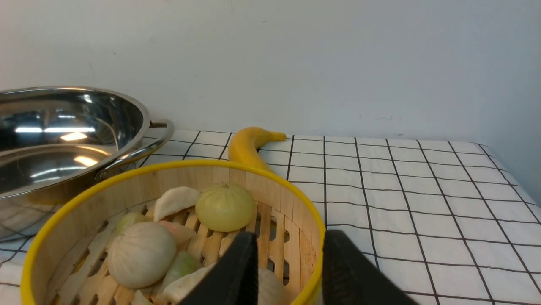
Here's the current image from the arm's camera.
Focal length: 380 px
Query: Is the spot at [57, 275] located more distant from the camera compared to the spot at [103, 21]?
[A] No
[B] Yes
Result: A
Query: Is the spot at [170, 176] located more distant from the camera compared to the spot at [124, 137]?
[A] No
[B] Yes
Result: A
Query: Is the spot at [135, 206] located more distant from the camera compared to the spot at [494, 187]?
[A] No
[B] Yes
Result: A
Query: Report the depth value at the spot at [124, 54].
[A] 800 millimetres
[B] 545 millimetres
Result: B
